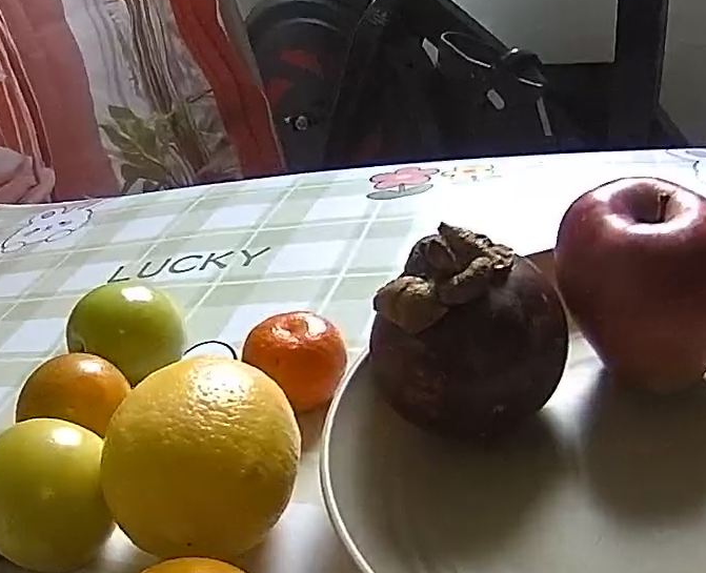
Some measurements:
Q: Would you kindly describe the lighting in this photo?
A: Bright light from behind, with shadowed fronts
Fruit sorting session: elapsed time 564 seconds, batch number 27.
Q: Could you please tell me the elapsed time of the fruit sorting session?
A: The elapsed time of the session is 564 seconds.
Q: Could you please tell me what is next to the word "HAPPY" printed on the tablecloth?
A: The printed word is actually "LUCKY"; a green fruit is near it.
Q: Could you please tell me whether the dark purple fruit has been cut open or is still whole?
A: The dark purple fruit appears to be whole and uncut.
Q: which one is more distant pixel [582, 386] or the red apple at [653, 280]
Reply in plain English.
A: Pixel [582, 386], I'd say.
